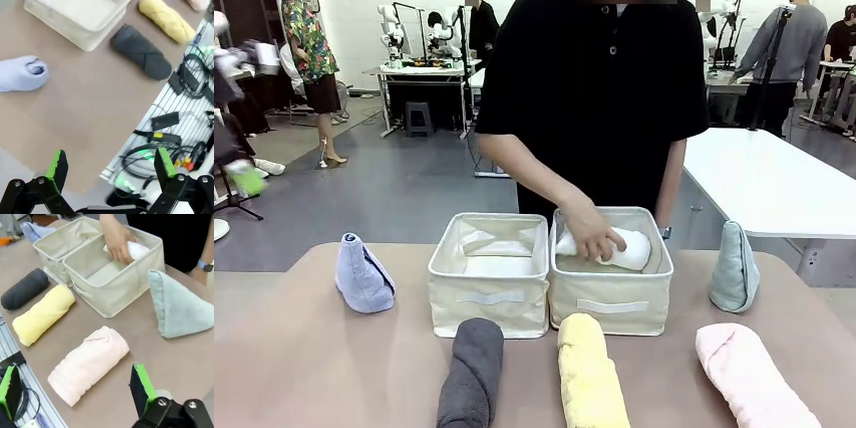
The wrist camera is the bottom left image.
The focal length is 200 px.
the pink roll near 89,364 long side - 0.214 meters
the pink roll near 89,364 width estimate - 0.099 meters
